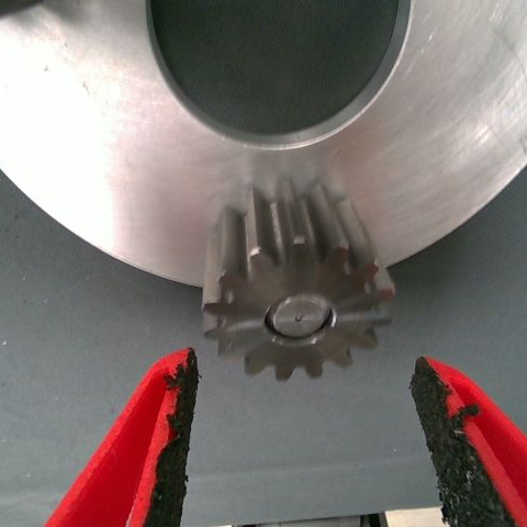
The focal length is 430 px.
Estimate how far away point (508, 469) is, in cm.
6.9
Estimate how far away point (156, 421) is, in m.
0.07
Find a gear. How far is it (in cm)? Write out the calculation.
Location: (296, 291)
Edges: (206, 272), (393, 291)
Apparent span = sqrt((393 - 206)**2 + (291 - 272)**2) = 188 px
Actual span ~ 3.7 cm
Depth = focal length * actual span / apparent span = 430 * 3.7 / 188 = 8.5 cm
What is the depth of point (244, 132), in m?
0.10
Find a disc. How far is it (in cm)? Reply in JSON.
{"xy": [63, 87], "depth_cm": 8.5}
